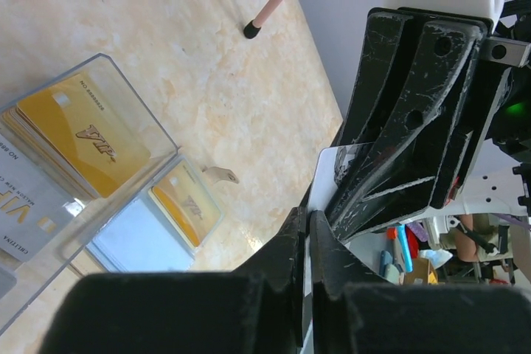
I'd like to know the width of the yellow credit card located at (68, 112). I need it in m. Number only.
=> 0.054
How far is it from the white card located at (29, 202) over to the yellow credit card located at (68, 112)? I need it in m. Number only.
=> 0.071
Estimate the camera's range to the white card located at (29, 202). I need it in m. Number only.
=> 0.228
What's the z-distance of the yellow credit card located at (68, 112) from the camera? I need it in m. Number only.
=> 0.232
